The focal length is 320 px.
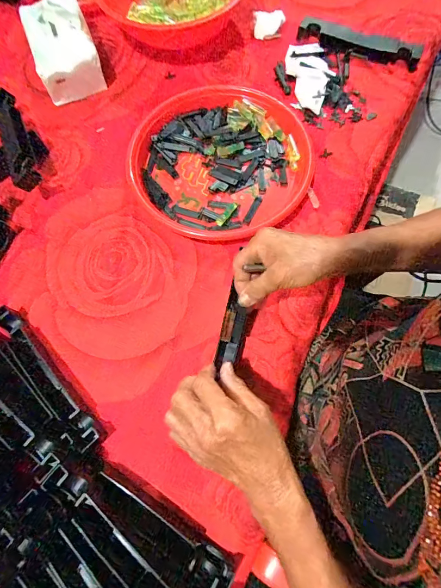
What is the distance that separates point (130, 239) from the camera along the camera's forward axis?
17.25 inches

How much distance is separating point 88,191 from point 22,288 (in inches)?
6.52

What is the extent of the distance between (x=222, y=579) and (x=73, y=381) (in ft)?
0.802

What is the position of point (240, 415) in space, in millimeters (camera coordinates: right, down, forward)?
(16, 99, 262)

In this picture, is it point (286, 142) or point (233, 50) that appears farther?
point (233, 50)

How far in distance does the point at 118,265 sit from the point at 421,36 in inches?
25.34

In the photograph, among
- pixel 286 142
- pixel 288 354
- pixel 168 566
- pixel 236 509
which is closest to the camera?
pixel 168 566

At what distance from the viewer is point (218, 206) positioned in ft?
1.471

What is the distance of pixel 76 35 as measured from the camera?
1.595ft

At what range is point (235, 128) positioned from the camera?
477mm

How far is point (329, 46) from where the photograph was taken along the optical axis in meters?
0.531

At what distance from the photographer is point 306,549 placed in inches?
10.14

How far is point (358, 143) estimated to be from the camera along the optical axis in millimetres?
480

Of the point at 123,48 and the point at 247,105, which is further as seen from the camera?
the point at 123,48

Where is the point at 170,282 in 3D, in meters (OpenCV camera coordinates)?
(-0.065, -0.016, 0.417)

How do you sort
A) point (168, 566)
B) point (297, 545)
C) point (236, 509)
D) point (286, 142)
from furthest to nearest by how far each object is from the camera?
1. point (286, 142)
2. point (236, 509)
3. point (168, 566)
4. point (297, 545)

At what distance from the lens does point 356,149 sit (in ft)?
1.567

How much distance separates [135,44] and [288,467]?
0.663 meters

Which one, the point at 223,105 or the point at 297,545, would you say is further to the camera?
the point at 223,105

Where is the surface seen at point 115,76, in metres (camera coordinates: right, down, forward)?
(-0.178, -0.366, 0.535)

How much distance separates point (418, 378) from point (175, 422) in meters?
0.196

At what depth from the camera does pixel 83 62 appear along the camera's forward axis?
480 mm

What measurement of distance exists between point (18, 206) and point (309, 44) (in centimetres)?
53.2
